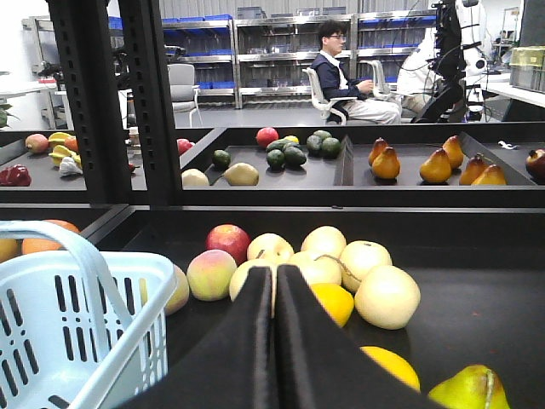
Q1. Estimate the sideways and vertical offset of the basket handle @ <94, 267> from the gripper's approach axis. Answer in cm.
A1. left: 12.1 centimetres; down: 8.3 centimetres

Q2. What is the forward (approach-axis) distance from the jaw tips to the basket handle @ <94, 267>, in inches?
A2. roughly 6.1 inches

